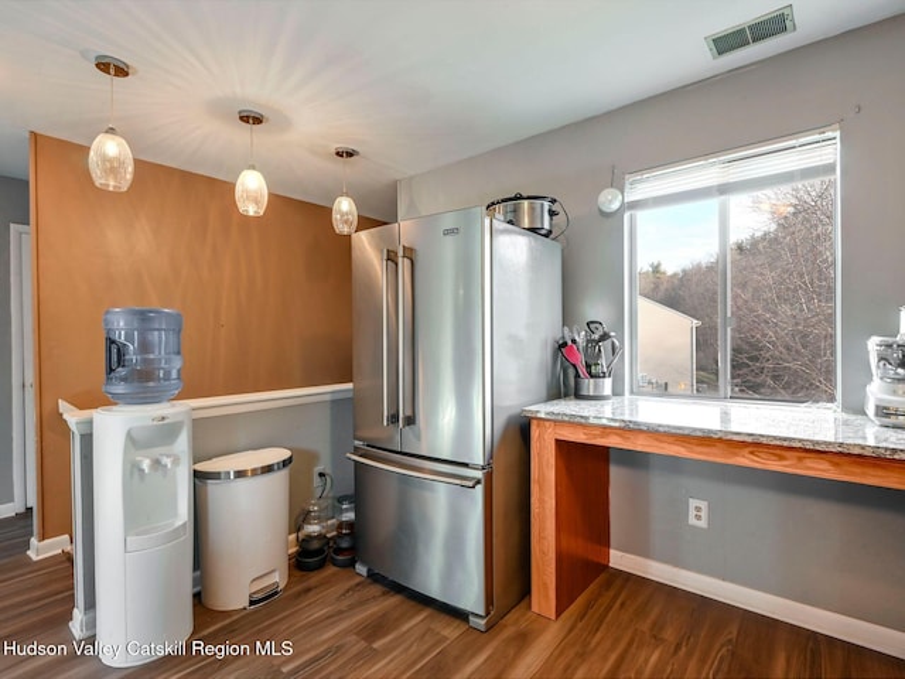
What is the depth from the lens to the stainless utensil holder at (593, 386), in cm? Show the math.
Edges: (574, 388), (612, 388)
Physical span parallel to the image plane ≈ 19.6 cm
Span in pixels = 612 - 574 = 38 px
Focal length ≈ 460 px
Distance from the camera = focal length · physical span / span in pixels = 460 · 19.6 / 38 = 237.3 cm
